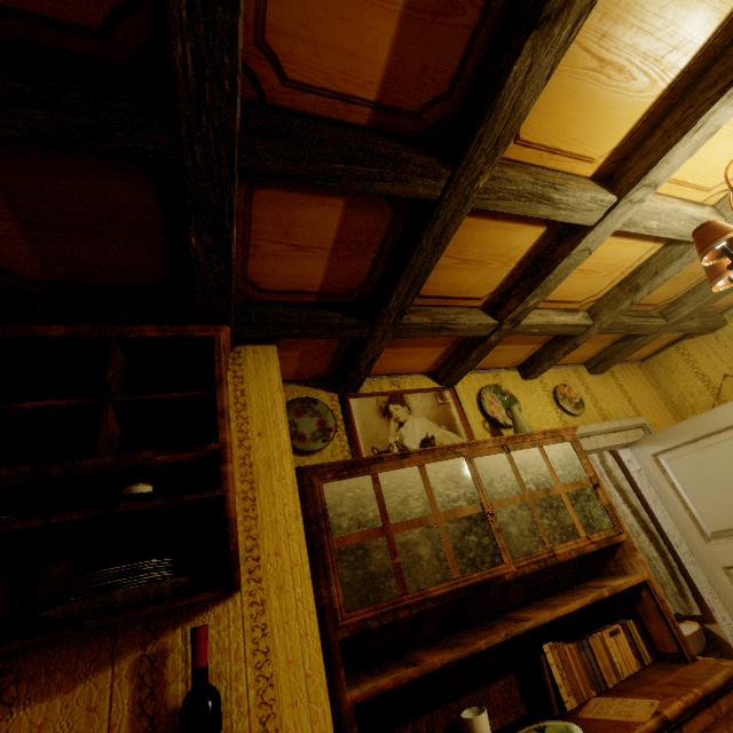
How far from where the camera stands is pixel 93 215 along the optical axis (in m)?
1.20

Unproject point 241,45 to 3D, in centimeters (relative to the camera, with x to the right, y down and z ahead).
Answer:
(-29, -73, 83)

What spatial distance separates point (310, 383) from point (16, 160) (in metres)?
1.74

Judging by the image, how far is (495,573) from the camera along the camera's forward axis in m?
1.67

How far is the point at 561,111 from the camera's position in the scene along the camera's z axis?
1.28 meters

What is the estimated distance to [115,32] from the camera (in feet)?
2.80

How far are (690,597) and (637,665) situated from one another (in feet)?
7.96

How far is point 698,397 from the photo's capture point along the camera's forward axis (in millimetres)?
3451

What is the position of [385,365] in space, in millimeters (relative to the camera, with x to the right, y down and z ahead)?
(134, -4, 2604)

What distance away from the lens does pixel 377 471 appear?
1787mm

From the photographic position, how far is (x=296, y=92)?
1041mm

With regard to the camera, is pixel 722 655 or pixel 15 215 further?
pixel 722 655

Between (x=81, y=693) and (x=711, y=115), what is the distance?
2.75 meters

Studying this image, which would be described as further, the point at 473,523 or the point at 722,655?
the point at 722,655

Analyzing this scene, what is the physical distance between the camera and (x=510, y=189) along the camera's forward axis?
1.38 metres

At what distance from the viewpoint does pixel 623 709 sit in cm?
157

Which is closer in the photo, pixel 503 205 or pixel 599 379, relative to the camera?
pixel 503 205

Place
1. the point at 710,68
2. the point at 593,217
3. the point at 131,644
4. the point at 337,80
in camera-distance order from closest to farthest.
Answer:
the point at 337,80 → the point at 131,644 → the point at 710,68 → the point at 593,217

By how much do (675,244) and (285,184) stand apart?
2206mm

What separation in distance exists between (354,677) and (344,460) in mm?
885

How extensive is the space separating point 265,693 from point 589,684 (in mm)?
1596

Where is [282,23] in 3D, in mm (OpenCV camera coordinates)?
(-209, -850, 909)

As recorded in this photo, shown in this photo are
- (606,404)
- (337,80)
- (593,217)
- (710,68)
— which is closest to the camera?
(337,80)
